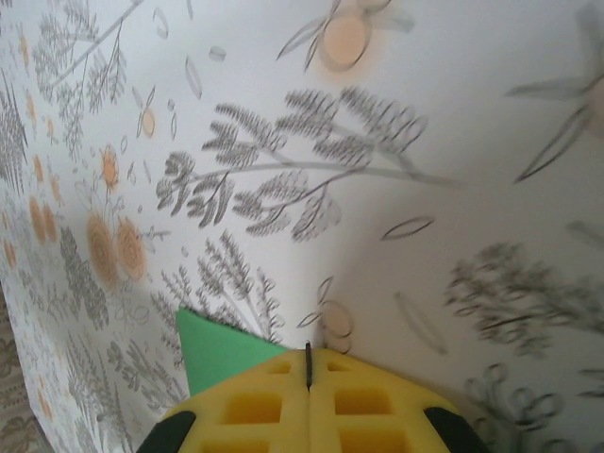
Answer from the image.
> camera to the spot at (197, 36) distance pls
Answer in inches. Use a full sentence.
The camera sees the spot at (197, 36) at a depth of 4 in.
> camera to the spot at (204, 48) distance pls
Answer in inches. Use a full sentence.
The camera sees the spot at (204, 48) at a depth of 4 in.
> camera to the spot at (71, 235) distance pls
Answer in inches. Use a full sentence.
The camera sees the spot at (71, 235) at a depth of 9 in.
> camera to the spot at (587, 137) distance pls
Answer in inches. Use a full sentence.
The camera sees the spot at (587, 137) at a depth of 2 in.
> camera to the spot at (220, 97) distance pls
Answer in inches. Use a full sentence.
The camera sees the spot at (220, 97) at a depth of 4 in.
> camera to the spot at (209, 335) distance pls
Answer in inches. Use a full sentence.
The camera sees the spot at (209, 335) at a depth of 5 in.
